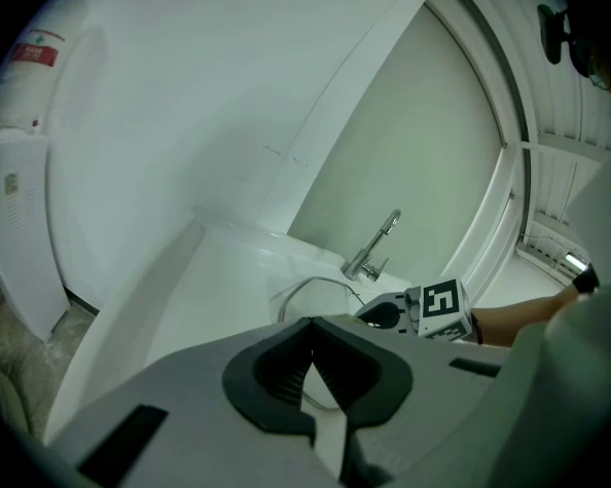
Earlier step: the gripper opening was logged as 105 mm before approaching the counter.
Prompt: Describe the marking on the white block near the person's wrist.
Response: It has a black-and-white square marker pattern, like a fiducial tag.

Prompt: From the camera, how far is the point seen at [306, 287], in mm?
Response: 390

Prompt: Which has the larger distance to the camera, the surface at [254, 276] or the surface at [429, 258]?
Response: surface at [429, 258]

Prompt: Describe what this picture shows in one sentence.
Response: A wide-angle view from a gripper with dark jaws shows a white counter area with a metal faucet, a person's arm with another gripper device, and a white water dispenser-like unit off to the left.

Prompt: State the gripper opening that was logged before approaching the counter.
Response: 105 mm

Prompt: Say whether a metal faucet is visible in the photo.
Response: Yes, it is.

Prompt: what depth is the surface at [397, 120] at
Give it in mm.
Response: 507

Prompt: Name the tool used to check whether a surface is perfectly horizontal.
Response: A spirit level

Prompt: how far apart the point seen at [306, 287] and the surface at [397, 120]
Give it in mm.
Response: 770

